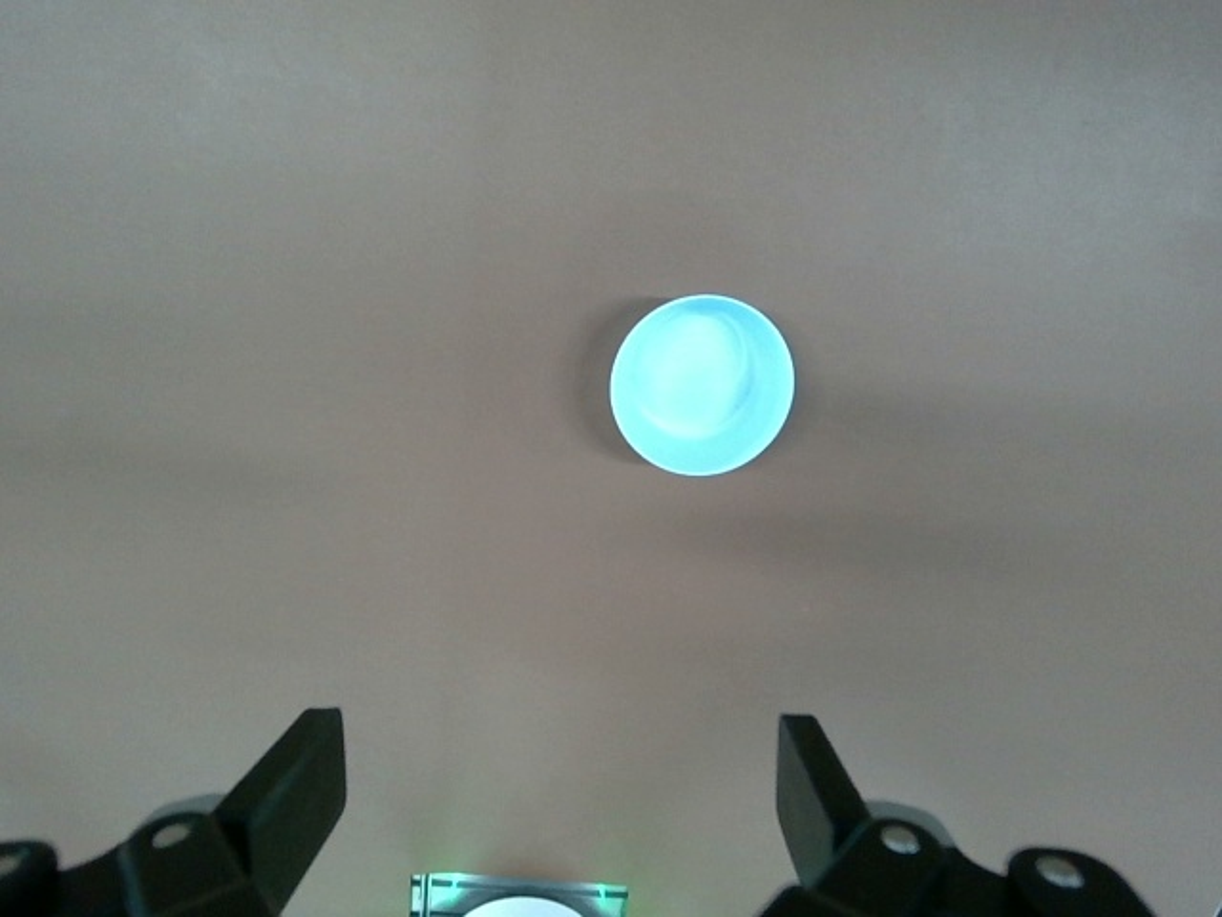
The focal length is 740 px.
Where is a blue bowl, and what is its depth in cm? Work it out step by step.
Position in the image: (701, 373)
Edge pixels: (611, 384), (793, 384)
Span in pixels = 793 − 611 = 182 px
Physical span ≈ 11.9 cm
Depth = focal length × physical span ÷ span in pixels = 740 × 11.9 ÷ 182 = 48.4 cm
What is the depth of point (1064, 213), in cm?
49.3
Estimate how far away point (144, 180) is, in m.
0.47
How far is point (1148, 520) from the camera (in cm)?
57.0
